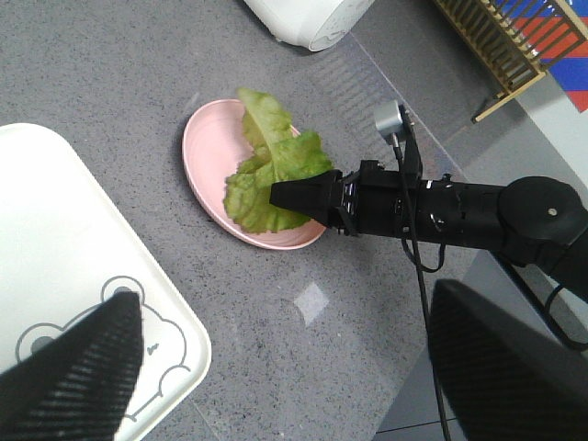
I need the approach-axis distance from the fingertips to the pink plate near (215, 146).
15.9 inches.

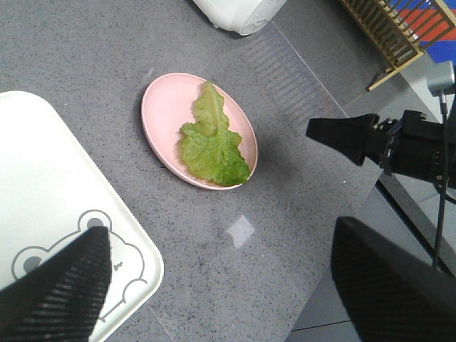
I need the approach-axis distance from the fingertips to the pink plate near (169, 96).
16.9 inches.

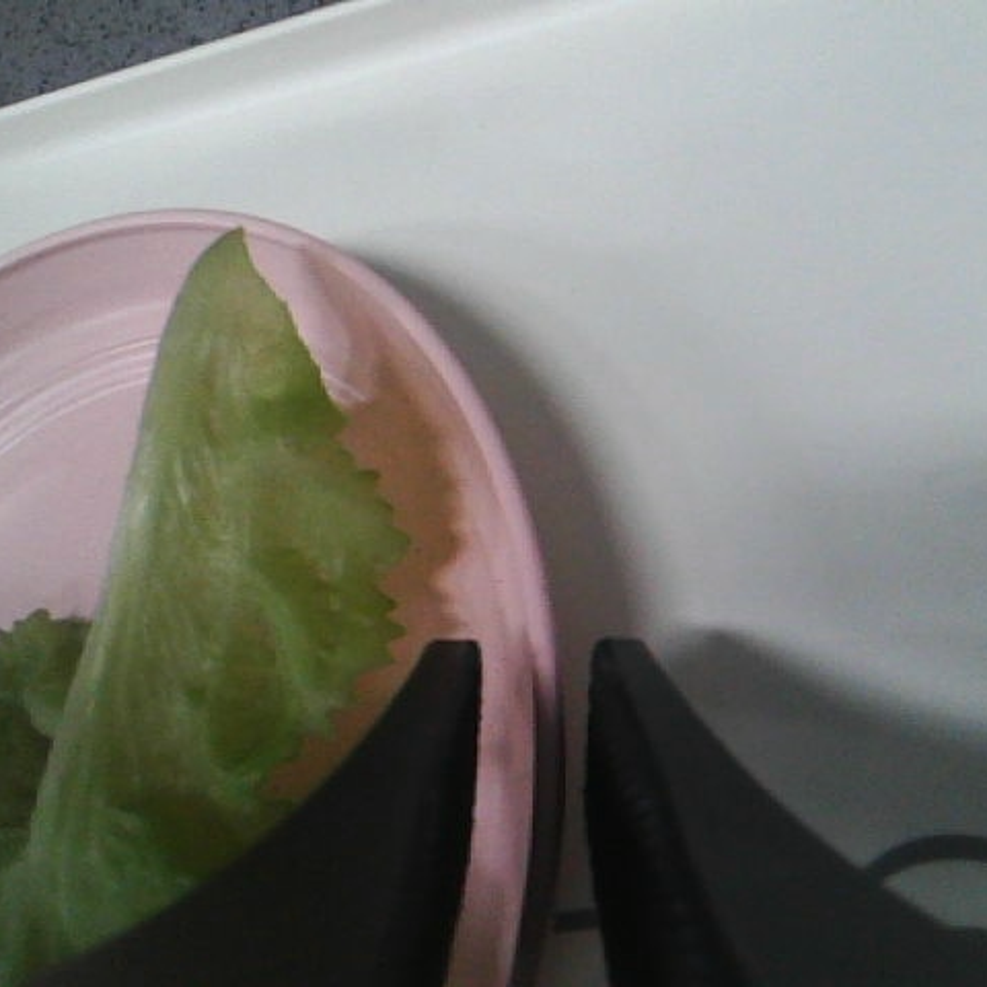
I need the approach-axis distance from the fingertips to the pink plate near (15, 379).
4.4 inches.

